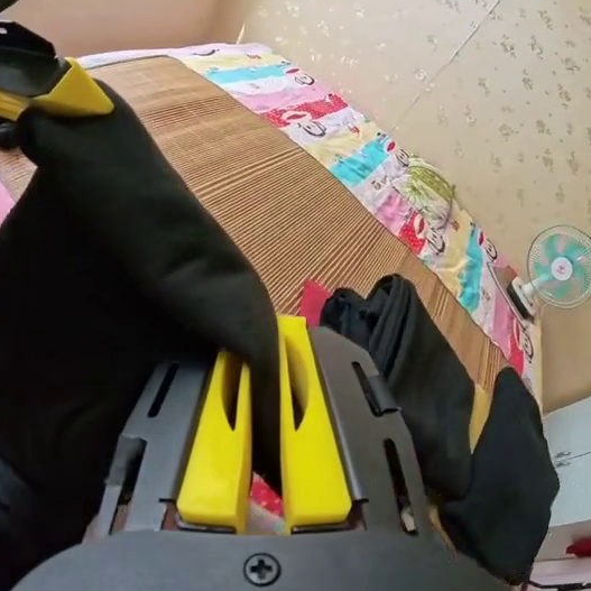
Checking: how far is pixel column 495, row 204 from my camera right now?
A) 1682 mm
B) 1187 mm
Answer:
A
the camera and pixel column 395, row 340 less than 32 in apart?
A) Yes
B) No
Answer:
A
